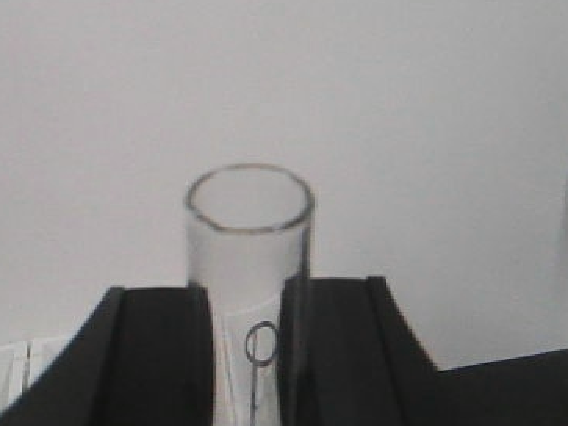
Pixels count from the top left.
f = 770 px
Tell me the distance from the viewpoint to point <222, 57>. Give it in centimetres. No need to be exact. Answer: 74 cm.
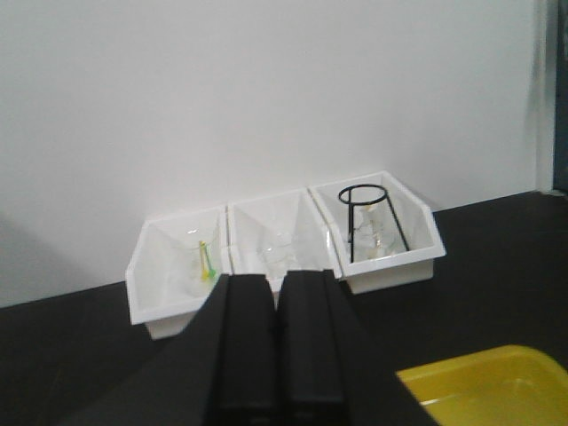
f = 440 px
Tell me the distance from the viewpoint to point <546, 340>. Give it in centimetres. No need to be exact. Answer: 54 cm.
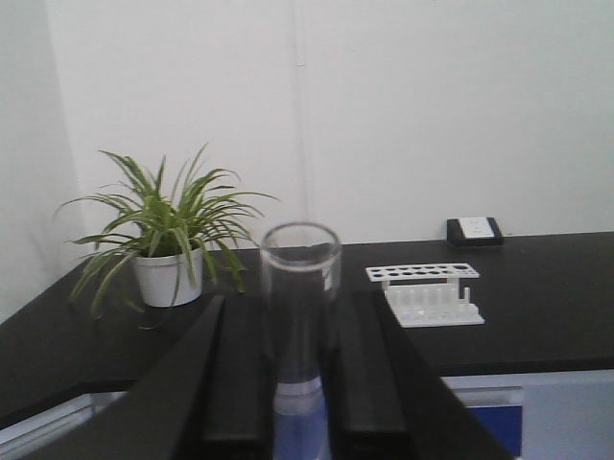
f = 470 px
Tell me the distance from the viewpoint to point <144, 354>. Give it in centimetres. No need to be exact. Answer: 90 cm.
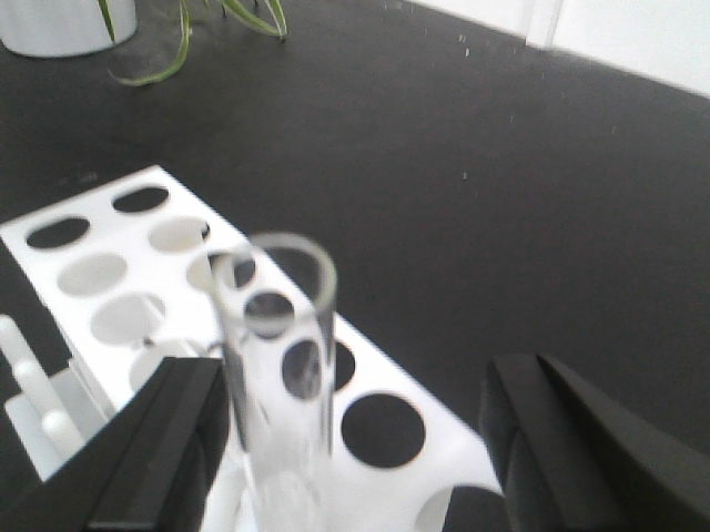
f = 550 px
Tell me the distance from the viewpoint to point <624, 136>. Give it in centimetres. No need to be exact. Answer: 47 cm.
